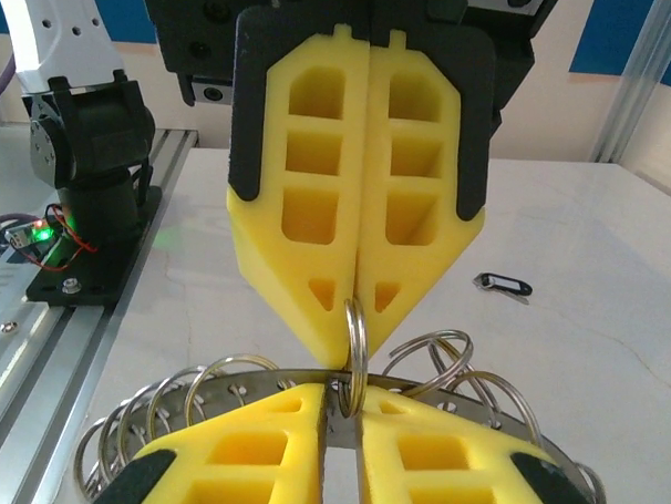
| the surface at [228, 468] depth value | 6.1 centimeters |
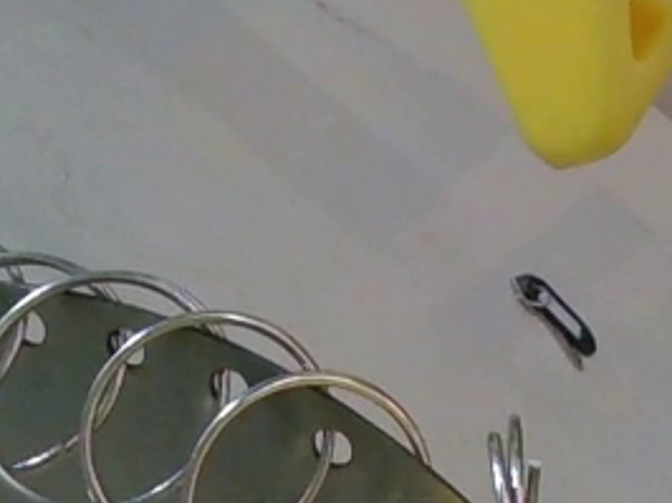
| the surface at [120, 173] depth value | 33.6 centimeters |
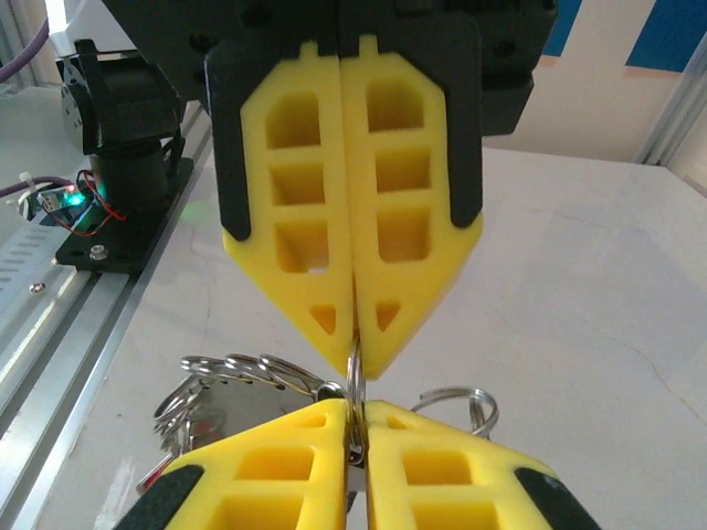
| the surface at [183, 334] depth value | 31.6 centimeters |
